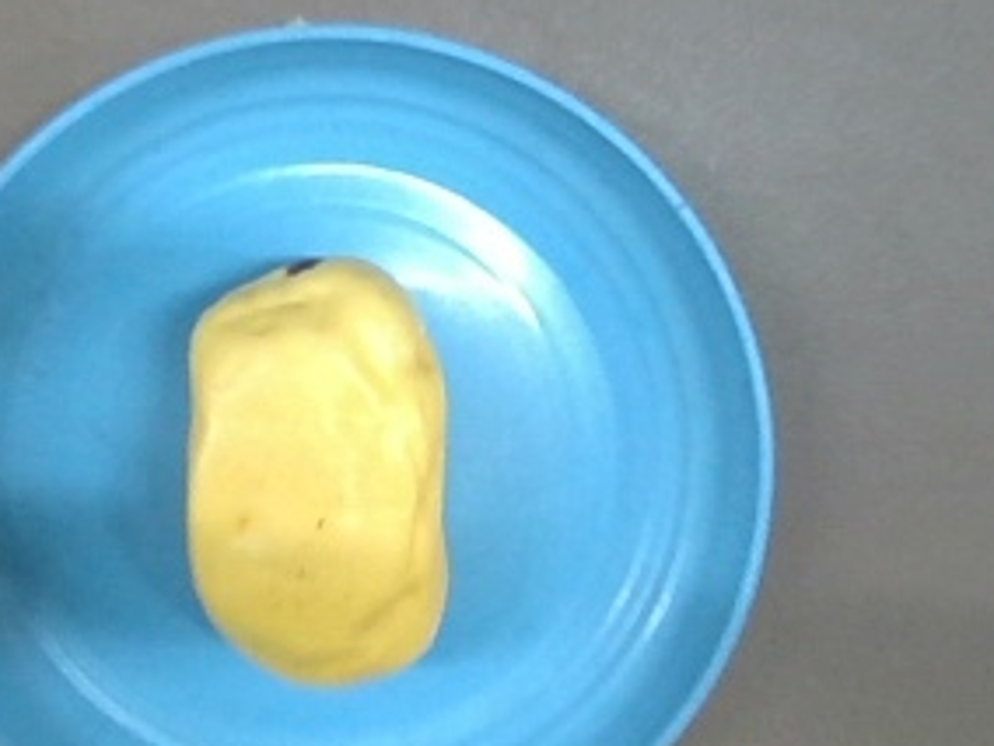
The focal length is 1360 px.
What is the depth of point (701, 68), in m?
0.319
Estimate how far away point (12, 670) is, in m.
0.313
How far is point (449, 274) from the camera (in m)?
0.315
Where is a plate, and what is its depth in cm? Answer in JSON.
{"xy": [561, 267], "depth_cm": 31.3}
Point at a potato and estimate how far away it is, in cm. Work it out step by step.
Position in the image: (320, 390)
Edge pixels: (316, 260), (316, 681)
Size in pixels = 681 - 260 = 421 px
Real size ~ 8.8 cm
Distance from the camera = focal length * real size / size in pixels = 1360 * 8.8 / 421 = 28.4 cm
